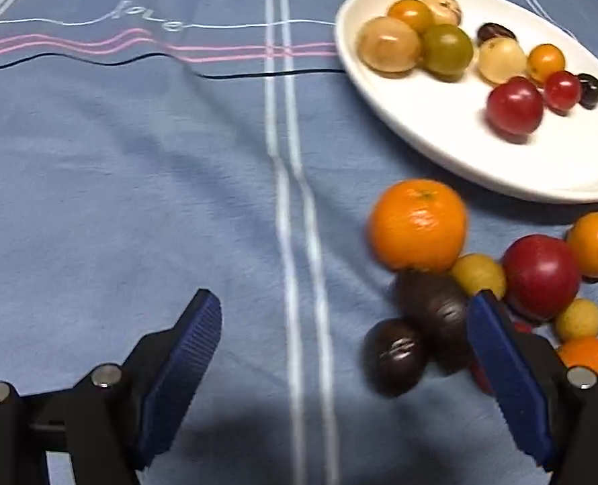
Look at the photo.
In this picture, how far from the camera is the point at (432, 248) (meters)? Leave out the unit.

0.170

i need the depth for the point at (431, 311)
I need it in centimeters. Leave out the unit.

14.7

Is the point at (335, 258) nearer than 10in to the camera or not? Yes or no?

Yes.

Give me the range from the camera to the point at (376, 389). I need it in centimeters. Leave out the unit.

15.7

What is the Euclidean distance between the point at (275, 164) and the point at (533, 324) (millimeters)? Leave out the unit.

155

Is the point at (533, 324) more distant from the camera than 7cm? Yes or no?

Yes.

